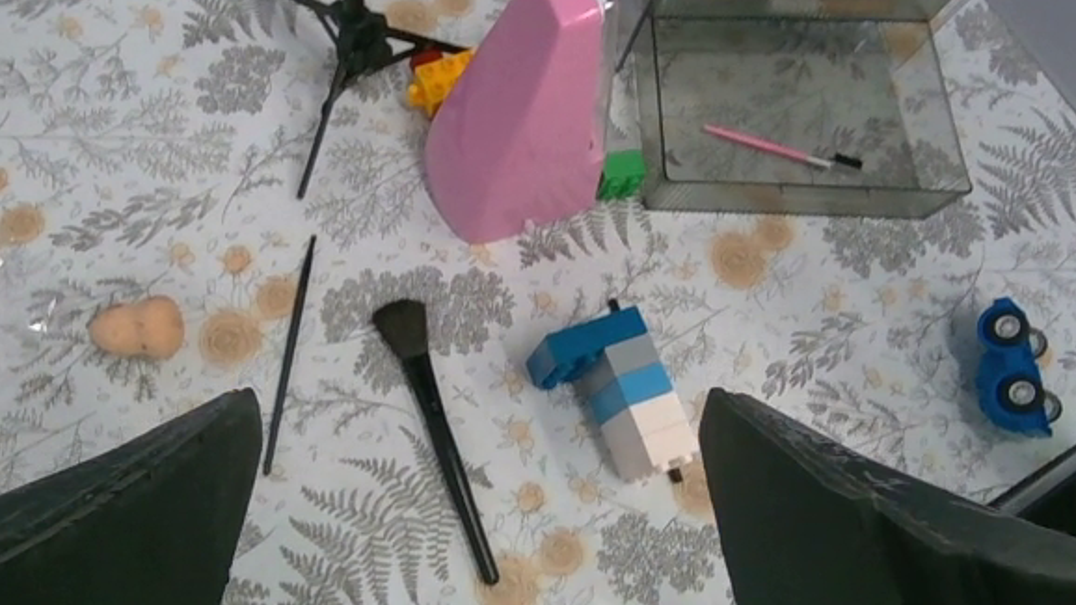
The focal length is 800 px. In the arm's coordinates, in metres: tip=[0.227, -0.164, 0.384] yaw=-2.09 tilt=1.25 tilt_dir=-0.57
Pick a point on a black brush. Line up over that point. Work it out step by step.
Black brush: pixel (399, 317)
Spot straight below the gripper: (391, 557)
Error right in the image ≈ -0.002 m
Error up in the image ≈ 0.151 m
Image right, in the arm's axes = (cos(yaw), sin(yaw)) = (cos(-2.09), sin(-2.09)) = (-0.496, -0.868)
Image up, in the arm's axes = (-sin(yaw), cos(yaw)) = (0.868, -0.496)
Move = error right × image right + error up × image up = -0.002 × (-0.496, -0.868) + 0.151 × (0.868, -0.496) = (0.132, -0.073) m
Goal = tip + move = (0.227, -0.164) + (0.132, -0.073) = (0.359, -0.237) m
Length of the move = √(0.132² + (-0.073)²) = 0.151 m
Already lined up (within 0.02 m)? 0.151 ≥ 0.02, so no
